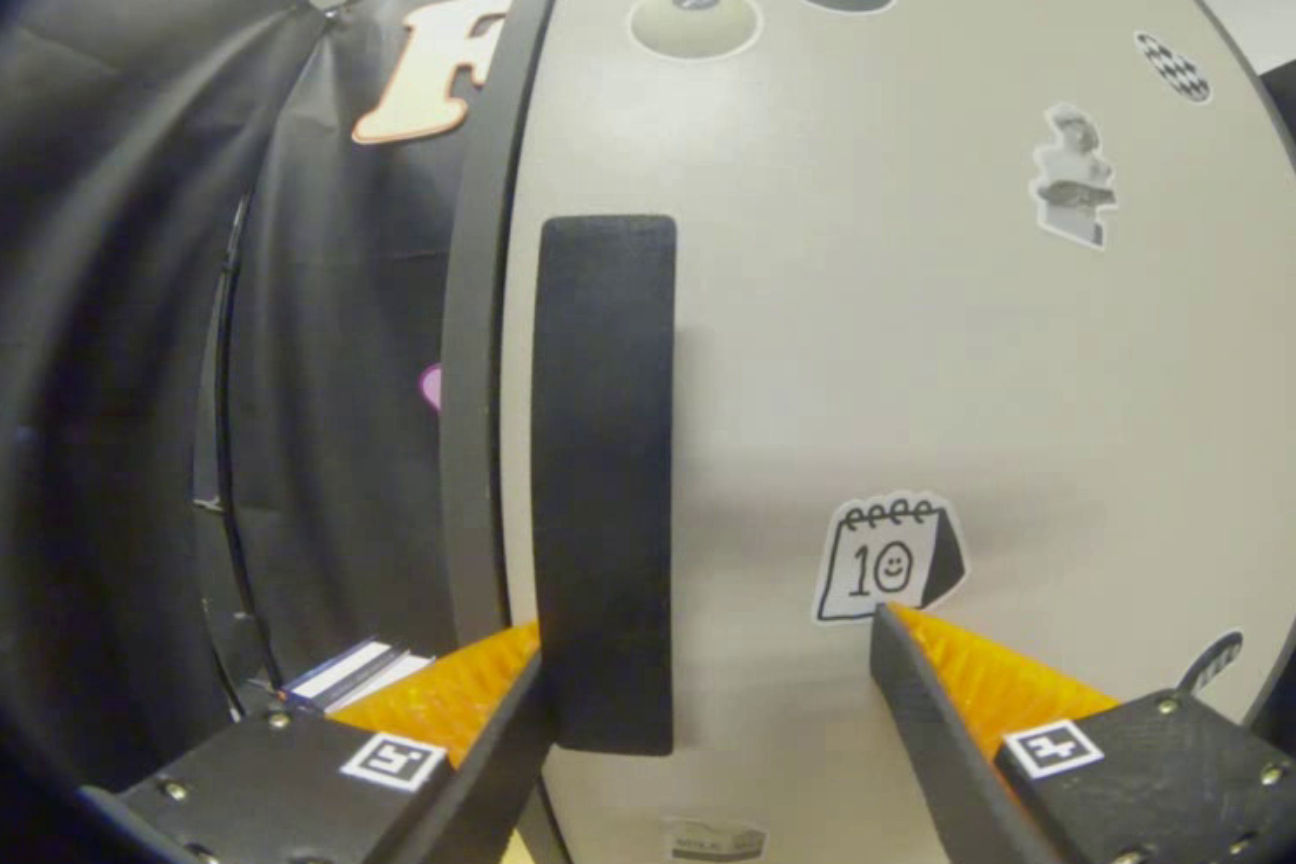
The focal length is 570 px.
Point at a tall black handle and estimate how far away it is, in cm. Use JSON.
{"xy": [605, 479], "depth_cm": 11.4}
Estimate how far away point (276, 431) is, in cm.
57.2
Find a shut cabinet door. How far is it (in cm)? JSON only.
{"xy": [993, 356], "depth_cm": 15.6}
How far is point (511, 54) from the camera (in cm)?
14.8
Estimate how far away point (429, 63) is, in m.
0.613
